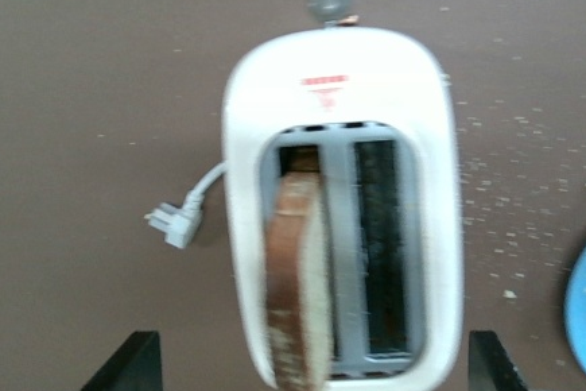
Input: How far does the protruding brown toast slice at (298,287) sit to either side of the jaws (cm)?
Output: 1.1 cm left
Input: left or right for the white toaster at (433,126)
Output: right
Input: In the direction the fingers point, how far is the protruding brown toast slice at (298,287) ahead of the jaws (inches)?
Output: 2.3 in
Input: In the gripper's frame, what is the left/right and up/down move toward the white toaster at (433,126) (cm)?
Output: 5.5 cm right / 6.2 cm up
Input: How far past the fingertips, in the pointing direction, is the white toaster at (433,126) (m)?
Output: 0.122 m
